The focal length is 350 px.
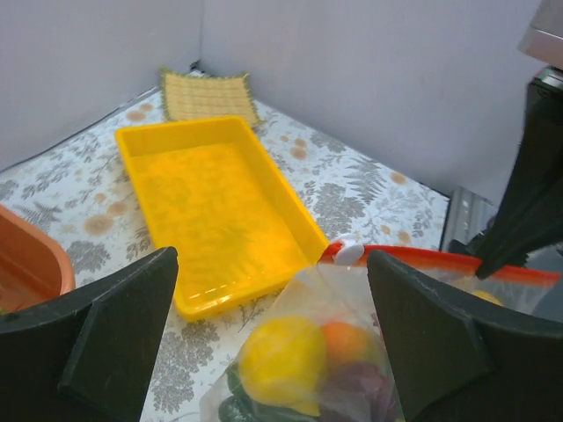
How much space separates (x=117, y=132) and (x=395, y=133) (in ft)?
1.952

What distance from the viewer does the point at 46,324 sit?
6.6 cm

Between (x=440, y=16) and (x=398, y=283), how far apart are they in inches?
27.58

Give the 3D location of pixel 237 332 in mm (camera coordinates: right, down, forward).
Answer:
(-51, 165, 479)

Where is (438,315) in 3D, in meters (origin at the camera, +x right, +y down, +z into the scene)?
(0.041, 0.025, 0.085)

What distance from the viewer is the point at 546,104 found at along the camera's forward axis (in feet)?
0.542

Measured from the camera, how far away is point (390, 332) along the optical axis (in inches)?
4.71

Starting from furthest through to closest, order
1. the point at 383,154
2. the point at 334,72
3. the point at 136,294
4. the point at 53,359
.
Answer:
the point at 383,154 > the point at 334,72 > the point at 136,294 > the point at 53,359

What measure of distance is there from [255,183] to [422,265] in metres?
0.486

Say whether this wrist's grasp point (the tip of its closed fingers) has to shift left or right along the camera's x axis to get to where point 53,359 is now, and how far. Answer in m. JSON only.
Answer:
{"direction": "left", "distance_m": 0.042}

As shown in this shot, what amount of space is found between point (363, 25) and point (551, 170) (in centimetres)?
63.4

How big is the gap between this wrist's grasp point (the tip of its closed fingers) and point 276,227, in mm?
463

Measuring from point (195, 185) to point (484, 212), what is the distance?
2.108ft

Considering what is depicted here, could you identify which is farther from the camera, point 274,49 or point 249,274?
point 274,49

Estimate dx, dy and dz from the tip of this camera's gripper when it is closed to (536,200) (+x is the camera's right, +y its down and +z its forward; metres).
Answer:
(0.151, -0.026, 0.045)

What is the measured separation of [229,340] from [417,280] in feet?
1.343

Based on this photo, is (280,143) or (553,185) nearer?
(553,185)

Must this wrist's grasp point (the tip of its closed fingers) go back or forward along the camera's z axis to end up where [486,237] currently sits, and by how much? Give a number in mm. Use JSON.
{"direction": "forward", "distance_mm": 74}

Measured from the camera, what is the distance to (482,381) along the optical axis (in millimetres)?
67

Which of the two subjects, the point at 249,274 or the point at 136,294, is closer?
the point at 136,294

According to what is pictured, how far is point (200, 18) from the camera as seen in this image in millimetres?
852

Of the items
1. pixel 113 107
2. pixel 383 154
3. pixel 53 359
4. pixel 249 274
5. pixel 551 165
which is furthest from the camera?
pixel 383 154

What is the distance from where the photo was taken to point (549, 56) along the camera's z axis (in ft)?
0.516

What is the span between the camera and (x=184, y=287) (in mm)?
502

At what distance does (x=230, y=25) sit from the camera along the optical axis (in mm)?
833

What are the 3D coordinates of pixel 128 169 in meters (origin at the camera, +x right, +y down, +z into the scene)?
(-0.230, -0.071, 0.543)

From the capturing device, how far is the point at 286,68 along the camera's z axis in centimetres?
83.3
